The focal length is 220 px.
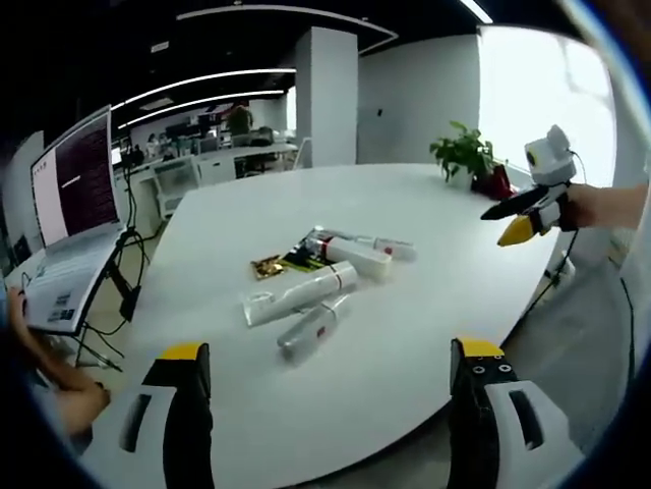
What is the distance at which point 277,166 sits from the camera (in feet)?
10.500

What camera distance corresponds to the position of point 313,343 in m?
0.265

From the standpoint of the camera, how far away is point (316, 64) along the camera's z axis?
211.5 centimetres

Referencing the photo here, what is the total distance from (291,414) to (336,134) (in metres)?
3.147

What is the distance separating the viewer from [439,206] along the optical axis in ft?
2.327

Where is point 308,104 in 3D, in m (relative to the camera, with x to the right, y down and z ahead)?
(-0.282, -1.874, 2.459)

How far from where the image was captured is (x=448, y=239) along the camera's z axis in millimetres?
499

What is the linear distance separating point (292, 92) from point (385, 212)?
6.251 metres

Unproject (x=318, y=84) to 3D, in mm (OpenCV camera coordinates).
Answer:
(-144, -2120, 2290)

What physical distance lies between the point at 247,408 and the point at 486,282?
46.3 centimetres

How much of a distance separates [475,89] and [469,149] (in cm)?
186.8

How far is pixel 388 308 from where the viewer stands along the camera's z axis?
0.320 meters

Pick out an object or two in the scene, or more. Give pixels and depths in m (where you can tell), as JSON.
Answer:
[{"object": "monitor", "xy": [76, 177]}, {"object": "bright window", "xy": [544, 92]}, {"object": "potted green plant", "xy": [465, 154], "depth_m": 0.840}, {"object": "large white table", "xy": [407, 336], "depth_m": 0.270}, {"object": "white square pillar", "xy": [326, 96], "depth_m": 2.426}]

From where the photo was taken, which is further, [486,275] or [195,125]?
[195,125]

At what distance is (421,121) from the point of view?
245.7 cm

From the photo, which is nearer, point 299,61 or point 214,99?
point 299,61

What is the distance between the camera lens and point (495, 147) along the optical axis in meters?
1.704

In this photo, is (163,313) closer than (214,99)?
Yes
